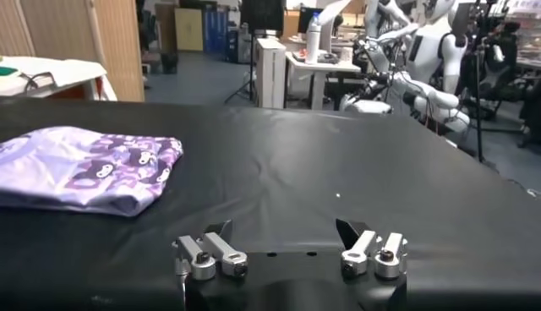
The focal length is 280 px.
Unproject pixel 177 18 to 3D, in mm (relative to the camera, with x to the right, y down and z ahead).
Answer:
(-2559, -3853, 7489)

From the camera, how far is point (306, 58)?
59.03 inches

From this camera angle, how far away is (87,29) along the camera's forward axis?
1.97m

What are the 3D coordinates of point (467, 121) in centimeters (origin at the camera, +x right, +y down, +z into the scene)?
(140.0, -28.0, 197.9)

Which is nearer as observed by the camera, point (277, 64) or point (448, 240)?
point (448, 240)

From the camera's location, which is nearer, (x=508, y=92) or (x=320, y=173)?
(x=320, y=173)

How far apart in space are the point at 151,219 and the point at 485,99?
11.429 feet

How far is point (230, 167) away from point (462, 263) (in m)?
0.34

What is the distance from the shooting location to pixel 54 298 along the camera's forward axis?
0.808ft

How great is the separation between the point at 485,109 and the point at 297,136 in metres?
3.52

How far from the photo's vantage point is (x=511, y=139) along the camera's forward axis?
2767 millimetres

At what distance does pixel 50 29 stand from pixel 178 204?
7.880 ft

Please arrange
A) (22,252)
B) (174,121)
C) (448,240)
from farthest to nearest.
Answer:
(174,121) → (448,240) → (22,252)

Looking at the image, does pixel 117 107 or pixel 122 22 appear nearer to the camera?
pixel 117 107

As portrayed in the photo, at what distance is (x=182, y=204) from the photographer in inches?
14.79

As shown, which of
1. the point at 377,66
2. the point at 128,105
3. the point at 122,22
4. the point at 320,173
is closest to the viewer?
the point at 320,173

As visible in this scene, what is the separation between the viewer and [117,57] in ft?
7.49

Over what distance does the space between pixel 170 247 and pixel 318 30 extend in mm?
1395

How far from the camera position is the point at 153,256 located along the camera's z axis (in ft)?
0.96

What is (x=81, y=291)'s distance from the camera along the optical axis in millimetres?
253

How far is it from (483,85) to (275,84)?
2.48m

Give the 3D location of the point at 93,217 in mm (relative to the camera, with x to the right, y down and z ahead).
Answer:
(-221, 71, 340)

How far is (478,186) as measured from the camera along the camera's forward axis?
0.46 m
